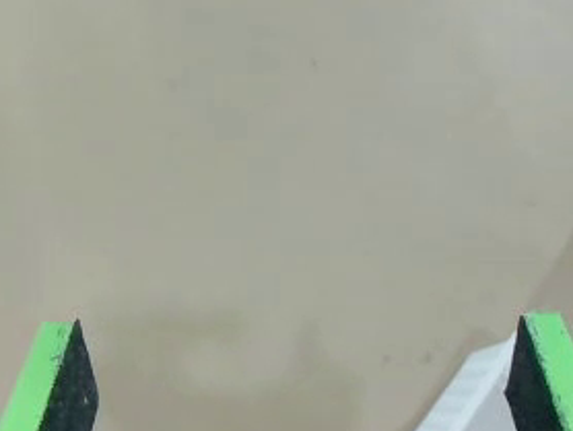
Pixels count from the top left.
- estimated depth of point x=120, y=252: 42.2 centimeters
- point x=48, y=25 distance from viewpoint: 43.8 centimeters
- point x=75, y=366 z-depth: 13.1 centimeters
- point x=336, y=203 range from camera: 44.8 centimeters
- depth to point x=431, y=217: 45.6 centimeters
